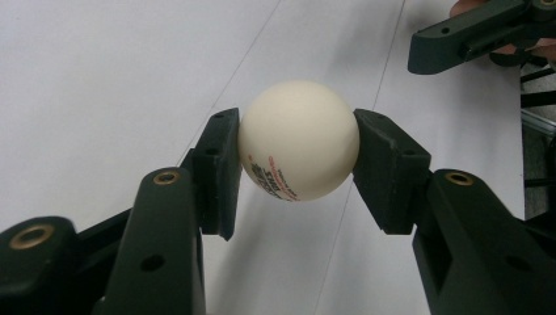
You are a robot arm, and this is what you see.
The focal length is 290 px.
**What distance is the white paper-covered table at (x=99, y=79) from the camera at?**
That's 164 millimeters.

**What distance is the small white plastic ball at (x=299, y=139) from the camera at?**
That's 72 millimeters.

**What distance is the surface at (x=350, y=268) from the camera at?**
That's 142 millimeters.

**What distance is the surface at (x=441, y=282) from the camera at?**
That's 66 millimeters.

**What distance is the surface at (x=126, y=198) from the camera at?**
That's 138 millimeters.

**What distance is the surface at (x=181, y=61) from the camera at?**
That's 180 millimeters.

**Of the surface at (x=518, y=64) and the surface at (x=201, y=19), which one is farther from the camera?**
The surface at (x=518, y=64) is deeper.

